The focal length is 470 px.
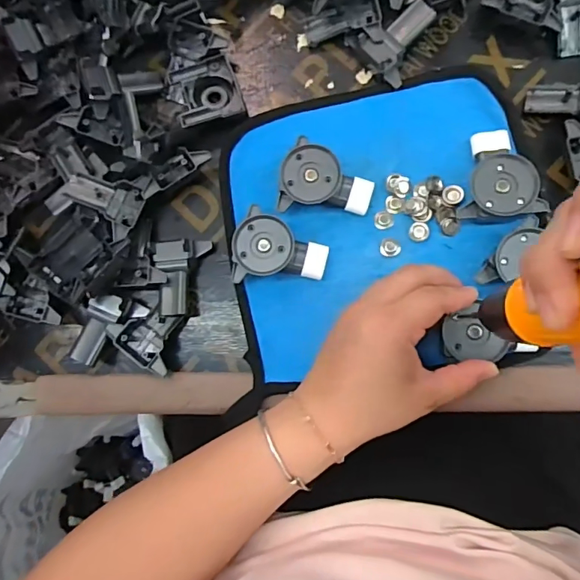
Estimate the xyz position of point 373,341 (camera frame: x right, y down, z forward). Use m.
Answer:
(0.048, 0.029, 0.269)

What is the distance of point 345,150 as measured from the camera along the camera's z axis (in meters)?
0.349

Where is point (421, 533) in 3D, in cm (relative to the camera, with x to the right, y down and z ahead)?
(7.6, 14.1, 27.2)

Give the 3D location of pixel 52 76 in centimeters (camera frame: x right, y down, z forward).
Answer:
(-19.2, -17.2, 38.0)

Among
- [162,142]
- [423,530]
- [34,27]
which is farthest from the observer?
[34,27]

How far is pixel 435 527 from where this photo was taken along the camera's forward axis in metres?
0.275

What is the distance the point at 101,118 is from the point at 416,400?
304 mm

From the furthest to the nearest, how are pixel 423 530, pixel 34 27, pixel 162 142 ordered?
pixel 34 27 → pixel 162 142 → pixel 423 530

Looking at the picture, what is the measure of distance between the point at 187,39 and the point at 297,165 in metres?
0.145

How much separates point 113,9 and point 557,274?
0.362 meters

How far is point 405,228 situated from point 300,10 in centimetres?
19.9

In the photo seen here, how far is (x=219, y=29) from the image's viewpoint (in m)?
0.382

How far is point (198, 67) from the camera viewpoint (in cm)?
36.7

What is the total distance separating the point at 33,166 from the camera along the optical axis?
37.6 centimetres

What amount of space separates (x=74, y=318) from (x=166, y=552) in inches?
7.76

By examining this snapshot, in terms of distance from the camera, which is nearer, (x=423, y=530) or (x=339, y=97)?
(x=423, y=530)

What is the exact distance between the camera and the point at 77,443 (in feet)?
2.274

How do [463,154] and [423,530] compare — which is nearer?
[423,530]

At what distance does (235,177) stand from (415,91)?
148mm

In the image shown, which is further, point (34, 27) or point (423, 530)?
point (34, 27)

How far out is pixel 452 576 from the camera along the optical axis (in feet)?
0.807

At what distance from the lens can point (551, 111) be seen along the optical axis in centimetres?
33.7

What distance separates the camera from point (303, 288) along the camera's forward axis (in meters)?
0.345
